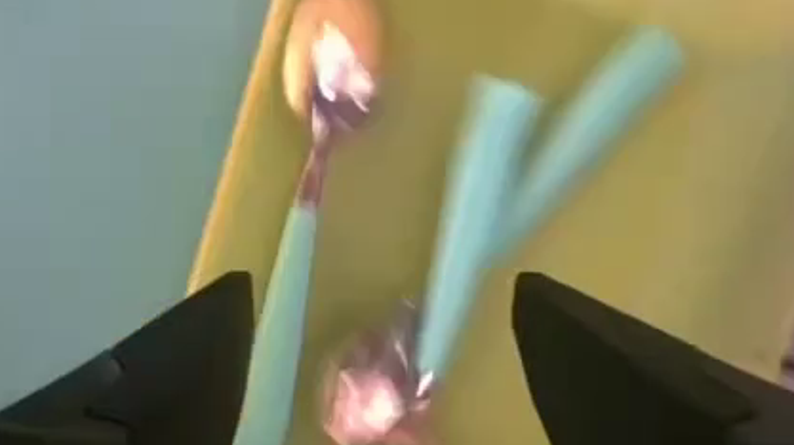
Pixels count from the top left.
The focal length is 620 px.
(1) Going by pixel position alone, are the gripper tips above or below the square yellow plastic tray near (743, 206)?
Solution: below
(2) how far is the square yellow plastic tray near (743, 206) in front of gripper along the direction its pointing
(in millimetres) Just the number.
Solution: 108
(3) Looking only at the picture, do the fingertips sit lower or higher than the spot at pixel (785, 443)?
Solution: higher
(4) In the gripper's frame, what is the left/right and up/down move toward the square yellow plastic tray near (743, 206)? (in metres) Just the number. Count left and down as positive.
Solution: -0.138, 0.025
